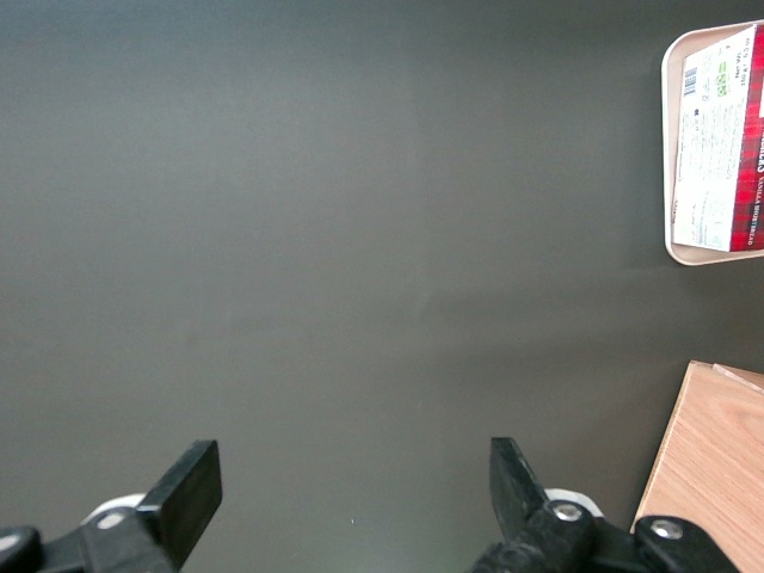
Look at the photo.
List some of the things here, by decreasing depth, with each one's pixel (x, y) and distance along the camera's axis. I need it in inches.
1. light wooden box: [708, 470], 20.7 in
2. beige plastic tray: [691, 42], 19.5 in
3. red and white box: [719, 192], 17.8 in

